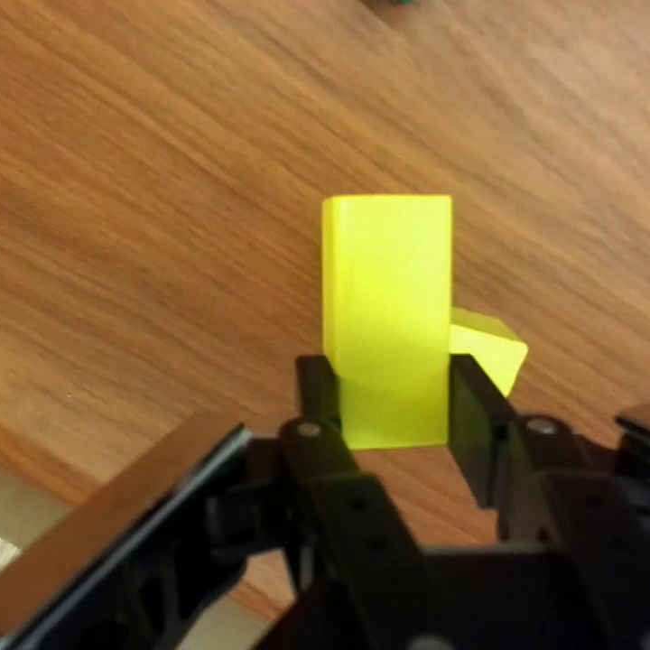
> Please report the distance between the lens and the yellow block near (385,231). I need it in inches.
6.0 inches
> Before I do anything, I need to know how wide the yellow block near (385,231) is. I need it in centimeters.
3.0 centimeters
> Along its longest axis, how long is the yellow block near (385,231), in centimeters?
5.9 centimeters
